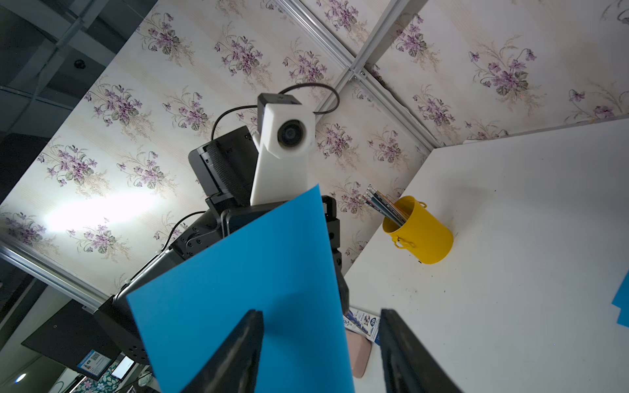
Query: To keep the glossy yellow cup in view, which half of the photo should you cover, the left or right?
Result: left
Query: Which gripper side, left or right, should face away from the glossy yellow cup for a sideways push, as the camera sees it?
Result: left
